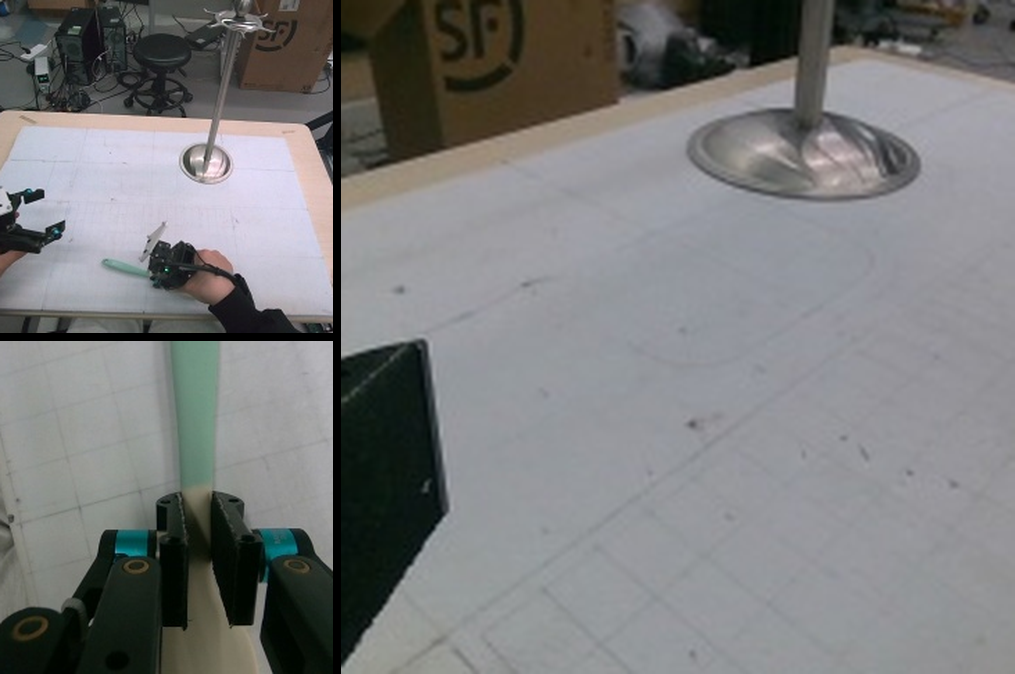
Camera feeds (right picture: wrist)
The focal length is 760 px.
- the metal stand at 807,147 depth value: 48 centimetres
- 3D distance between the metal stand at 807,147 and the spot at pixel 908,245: 12 centimetres
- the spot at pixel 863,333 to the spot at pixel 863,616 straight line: 14 centimetres
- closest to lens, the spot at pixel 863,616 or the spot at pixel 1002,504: the spot at pixel 863,616
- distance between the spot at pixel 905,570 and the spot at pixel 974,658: 3 centimetres
